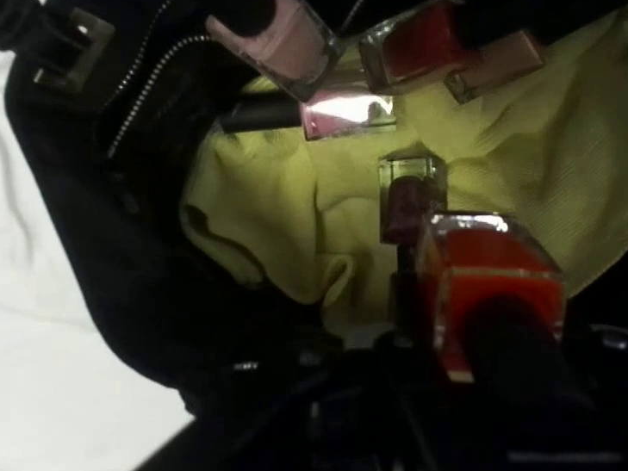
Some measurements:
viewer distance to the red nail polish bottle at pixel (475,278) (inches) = 4.4
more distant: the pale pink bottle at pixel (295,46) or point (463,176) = point (463,176)
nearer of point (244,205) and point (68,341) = point (244,205)
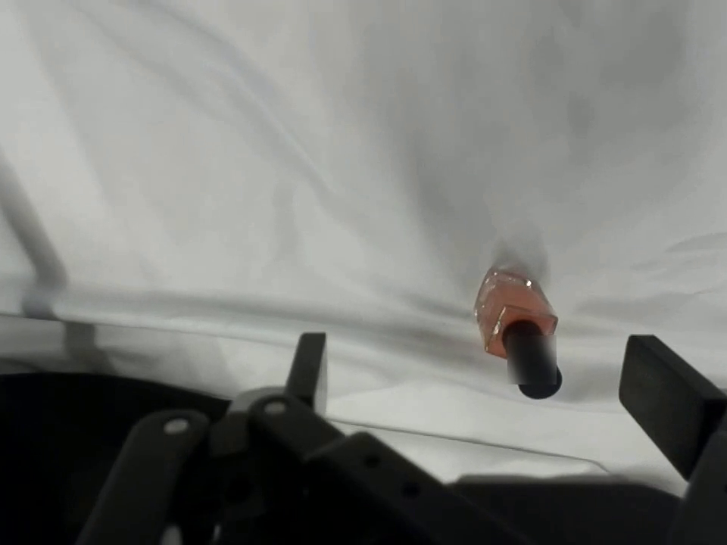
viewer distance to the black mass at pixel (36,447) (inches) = 10.0
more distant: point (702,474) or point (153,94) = point (153,94)
